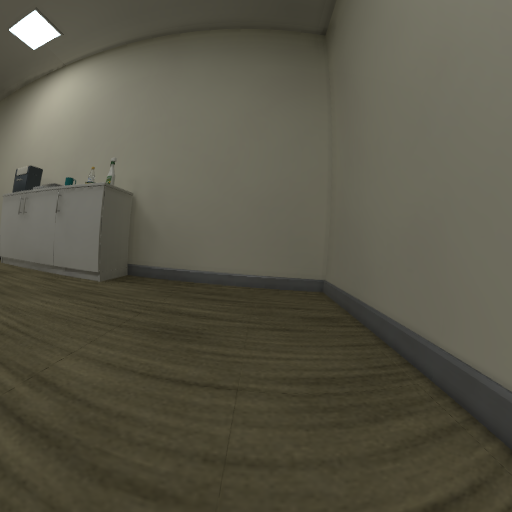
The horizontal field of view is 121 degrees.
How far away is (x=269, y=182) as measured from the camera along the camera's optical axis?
1902 mm

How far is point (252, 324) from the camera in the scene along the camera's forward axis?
103.6 centimetres

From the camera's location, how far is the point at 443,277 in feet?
1.848

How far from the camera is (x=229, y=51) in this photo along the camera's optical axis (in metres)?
1.839

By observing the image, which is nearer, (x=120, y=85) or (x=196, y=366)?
(x=196, y=366)

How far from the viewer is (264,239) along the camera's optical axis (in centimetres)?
192.5

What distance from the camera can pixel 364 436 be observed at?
13.74 inches

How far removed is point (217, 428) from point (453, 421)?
519mm

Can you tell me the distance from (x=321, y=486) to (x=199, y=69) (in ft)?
9.168

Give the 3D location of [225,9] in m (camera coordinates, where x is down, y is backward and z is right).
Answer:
(-2.457, -1.516, -0.304)

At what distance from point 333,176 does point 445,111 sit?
4.443 feet

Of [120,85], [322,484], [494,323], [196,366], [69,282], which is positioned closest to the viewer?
[322,484]

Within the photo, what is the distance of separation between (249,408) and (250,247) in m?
1.529

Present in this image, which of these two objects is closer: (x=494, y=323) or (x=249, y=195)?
(x=494, y=323)

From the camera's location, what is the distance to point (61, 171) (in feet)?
6.367

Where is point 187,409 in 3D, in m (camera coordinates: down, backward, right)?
(0.322, -0.426, -0.144)

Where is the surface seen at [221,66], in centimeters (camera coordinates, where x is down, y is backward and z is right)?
(-184.5, -185.1, -33.6)

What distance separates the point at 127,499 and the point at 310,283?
185.2 centimetres

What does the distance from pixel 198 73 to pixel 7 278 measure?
243.4 cm

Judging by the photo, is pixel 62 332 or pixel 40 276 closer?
pixel 62 332

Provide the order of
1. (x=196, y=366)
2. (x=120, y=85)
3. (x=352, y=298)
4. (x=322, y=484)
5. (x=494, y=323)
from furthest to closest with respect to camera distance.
1. (x=120, y=85)
2. (x=352, y=298)
3. (x=196, y=366)
4. (x=494, y=323)
5. (x=322, y=484)

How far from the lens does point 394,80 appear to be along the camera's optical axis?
2.487ft

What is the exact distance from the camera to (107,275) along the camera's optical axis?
163.9 centimetres
